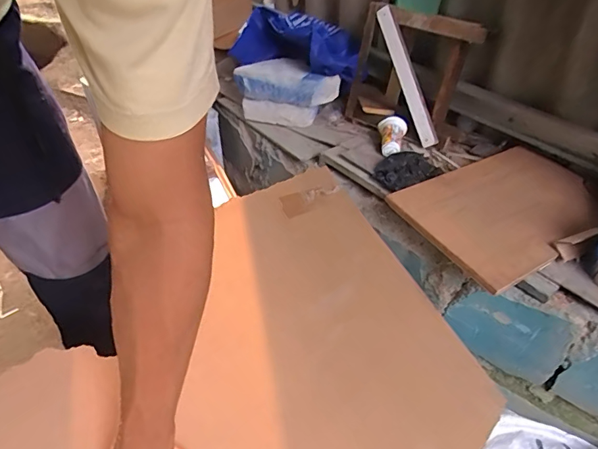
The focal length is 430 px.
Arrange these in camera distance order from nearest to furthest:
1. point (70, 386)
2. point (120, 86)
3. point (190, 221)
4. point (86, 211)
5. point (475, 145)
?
point (120, 86) < point (190, 221) < point (70, 386) < point (86, 211) < point (475, 145)

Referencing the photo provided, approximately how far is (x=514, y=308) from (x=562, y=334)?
0.09 meters

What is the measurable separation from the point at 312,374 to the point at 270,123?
80.2 cm

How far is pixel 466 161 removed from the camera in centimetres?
108.6

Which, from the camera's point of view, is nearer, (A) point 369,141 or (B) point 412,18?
(B) point 412,18

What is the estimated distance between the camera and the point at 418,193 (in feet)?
2.99

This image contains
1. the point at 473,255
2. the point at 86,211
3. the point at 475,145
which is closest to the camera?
the point at 86,211

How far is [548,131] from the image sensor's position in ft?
3.41

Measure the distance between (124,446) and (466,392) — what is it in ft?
1.89

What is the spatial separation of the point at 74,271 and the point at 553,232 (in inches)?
33.40

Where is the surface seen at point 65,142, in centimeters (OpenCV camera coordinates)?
(-27.7, -9.7, 52.4)

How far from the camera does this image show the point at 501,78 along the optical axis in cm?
107.4

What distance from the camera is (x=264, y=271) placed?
0.67m

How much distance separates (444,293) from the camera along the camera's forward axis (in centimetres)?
89.3

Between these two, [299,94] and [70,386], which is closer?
[70,386]

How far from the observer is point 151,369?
35.1 centimetres

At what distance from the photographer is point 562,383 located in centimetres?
83.2

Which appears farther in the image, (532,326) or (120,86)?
(532,326)

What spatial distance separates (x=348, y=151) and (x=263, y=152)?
27.5 centimetres

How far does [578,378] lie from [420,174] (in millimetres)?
523

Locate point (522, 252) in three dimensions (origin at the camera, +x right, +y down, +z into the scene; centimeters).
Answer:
(44.2, 5.5, 84.3)

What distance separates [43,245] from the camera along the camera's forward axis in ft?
1.75

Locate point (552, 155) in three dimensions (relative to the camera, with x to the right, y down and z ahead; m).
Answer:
(0.629, -0.170, 1.051)
